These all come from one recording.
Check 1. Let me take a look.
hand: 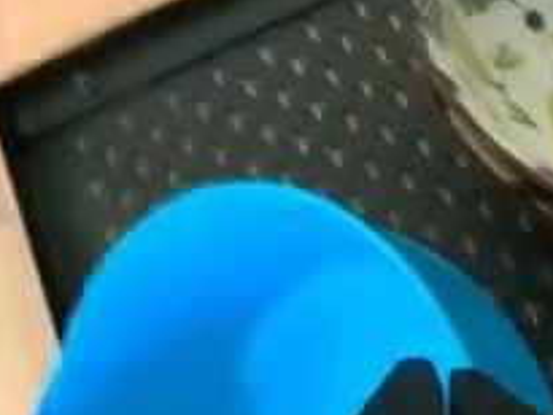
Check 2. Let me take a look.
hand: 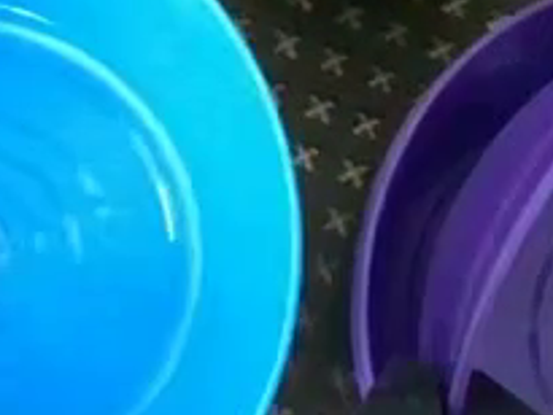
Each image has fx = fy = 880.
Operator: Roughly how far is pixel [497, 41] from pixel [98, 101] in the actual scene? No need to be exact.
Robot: Around 8 cm.
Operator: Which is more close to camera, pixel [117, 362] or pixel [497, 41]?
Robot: Pixel [497, 41].
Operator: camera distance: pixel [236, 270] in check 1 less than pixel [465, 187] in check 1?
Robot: Yes.
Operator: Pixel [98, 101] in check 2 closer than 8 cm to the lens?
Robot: No.
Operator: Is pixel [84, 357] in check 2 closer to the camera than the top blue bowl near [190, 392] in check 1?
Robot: Yes.
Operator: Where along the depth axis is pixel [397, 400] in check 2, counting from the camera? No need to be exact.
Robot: Around 9 cm.
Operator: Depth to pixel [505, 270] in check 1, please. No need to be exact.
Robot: Around 23 cm.
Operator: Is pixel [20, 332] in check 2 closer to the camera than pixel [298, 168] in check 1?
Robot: Yes.
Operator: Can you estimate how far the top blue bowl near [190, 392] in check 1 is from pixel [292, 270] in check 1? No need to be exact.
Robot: Around 4 cm.
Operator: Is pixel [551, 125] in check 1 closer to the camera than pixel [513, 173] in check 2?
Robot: No.
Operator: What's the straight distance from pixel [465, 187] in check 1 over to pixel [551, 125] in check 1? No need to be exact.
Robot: Around 4 cm.
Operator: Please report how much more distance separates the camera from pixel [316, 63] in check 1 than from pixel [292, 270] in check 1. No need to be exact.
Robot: Around 5 cm.
